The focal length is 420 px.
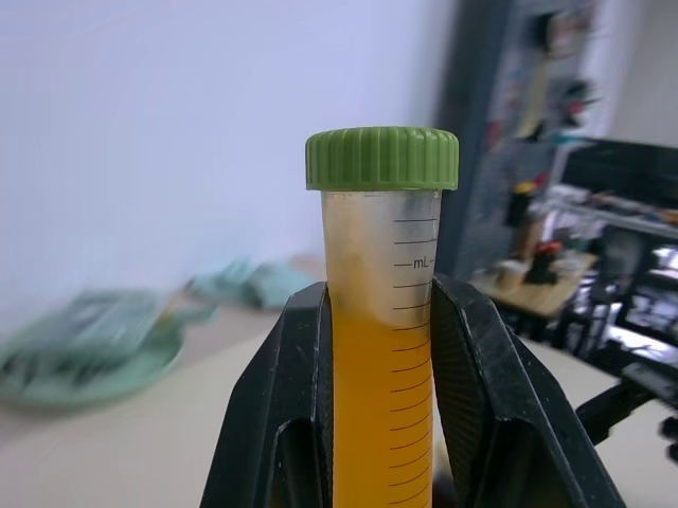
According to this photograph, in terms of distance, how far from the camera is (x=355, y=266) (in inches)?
3.41

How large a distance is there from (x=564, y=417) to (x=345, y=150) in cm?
5.7

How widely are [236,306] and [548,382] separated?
0.67m

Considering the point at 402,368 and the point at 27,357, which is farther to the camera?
the point at 27,357

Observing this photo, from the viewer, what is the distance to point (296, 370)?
65 mm

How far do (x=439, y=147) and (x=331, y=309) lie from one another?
0.136ft

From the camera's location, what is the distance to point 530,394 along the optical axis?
6.1 centimetres

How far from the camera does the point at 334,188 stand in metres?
0.08

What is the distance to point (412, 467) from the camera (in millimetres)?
98

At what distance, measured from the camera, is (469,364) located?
0.07 meters

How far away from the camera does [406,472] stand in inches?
3.86

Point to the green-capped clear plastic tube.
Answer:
(381, 349)

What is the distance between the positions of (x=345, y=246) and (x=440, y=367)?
32mm

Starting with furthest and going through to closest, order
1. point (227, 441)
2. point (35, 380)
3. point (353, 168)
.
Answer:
1. point (35, 380)
2. point (353, 168)
3. point (227, 441)

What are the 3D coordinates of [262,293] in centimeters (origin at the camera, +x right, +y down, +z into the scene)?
(-12.1, 5.8, 67.9)

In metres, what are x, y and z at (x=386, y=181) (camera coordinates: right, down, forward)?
(0.009, -0.014, 0.077)

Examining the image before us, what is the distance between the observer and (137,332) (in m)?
0.48

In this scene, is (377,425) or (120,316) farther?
(120,316)
